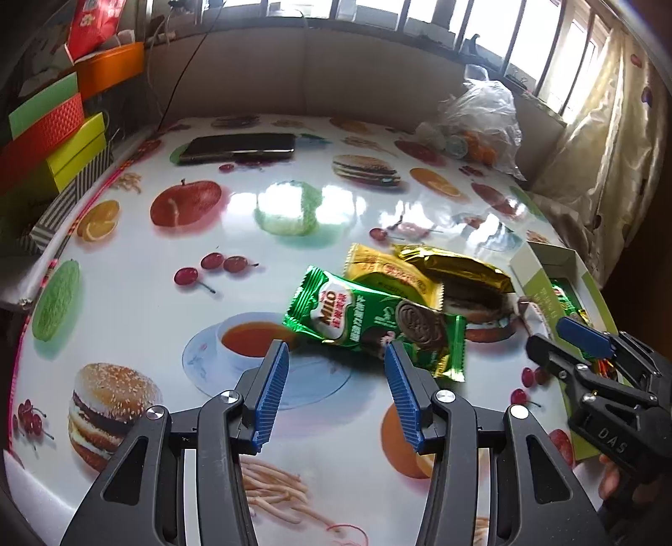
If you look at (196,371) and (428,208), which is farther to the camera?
(428,208)

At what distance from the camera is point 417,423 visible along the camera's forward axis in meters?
0.071

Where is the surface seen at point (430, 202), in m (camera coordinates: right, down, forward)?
(0.119, -0.098, 0.294)

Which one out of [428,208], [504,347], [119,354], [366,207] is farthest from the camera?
[428,208]

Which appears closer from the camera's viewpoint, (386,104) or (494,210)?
(494,210)

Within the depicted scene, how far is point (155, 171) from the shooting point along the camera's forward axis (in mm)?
263

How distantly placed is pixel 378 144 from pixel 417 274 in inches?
11.52

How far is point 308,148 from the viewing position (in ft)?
1.096

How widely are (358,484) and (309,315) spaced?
0.367 ft

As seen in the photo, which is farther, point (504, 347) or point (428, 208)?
point (428, 208)

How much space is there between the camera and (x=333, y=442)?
0.129 metres

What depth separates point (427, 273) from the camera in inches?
8.01

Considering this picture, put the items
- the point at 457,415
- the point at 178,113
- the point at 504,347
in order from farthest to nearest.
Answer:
1. the point at 178,113
2. the point at 504,347
3. the point at 457,415

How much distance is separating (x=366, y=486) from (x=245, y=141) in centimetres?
40.2

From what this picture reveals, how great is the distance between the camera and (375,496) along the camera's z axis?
0.111 m

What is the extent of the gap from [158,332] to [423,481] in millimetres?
201

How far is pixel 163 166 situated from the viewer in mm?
271

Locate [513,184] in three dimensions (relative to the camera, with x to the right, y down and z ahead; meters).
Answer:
(0.374, -0.204, 0.417)

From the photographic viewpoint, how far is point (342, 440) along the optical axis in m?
0.130

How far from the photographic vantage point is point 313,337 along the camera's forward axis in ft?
0.530

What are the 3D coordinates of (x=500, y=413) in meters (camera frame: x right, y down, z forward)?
(0.059, 0.046, 0.069)

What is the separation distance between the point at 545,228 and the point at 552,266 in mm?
128

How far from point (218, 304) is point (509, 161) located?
20.95 inches
